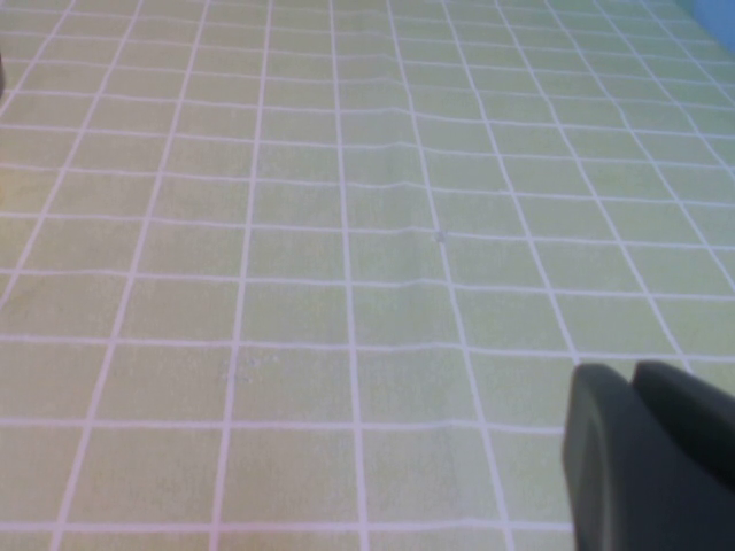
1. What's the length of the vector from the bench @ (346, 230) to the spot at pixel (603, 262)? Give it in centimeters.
15.4
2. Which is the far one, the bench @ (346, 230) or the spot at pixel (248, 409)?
bench @ (346, 230)
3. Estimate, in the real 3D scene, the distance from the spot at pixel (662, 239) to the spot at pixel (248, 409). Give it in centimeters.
28.8
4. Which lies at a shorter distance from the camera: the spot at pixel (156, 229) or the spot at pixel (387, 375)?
spot at pixel (387, 375)
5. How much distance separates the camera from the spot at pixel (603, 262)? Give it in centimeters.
41.6
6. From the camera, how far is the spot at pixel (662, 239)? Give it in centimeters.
44.2
